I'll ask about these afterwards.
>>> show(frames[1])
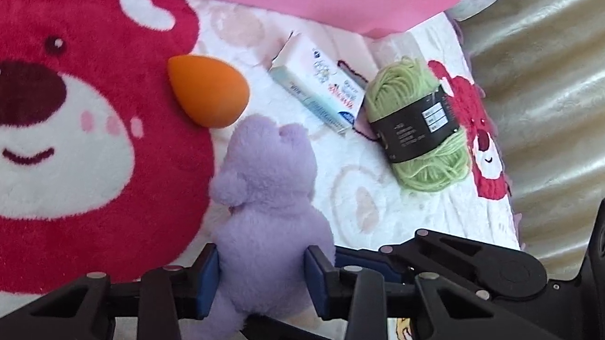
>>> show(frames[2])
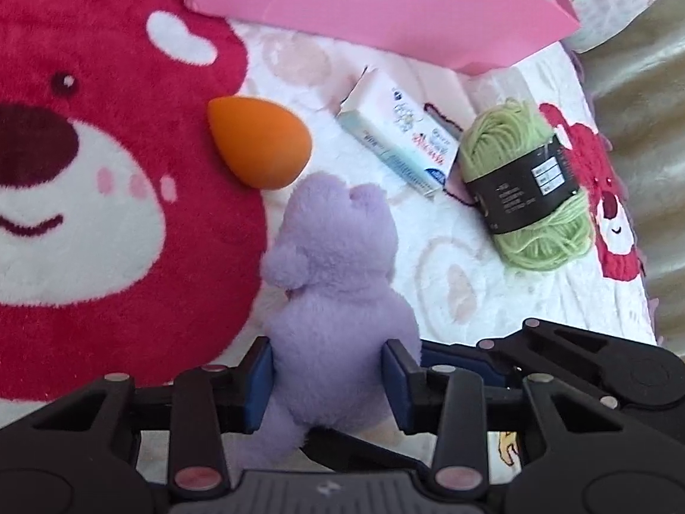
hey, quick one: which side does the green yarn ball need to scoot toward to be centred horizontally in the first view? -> left
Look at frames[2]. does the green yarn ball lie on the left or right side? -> right
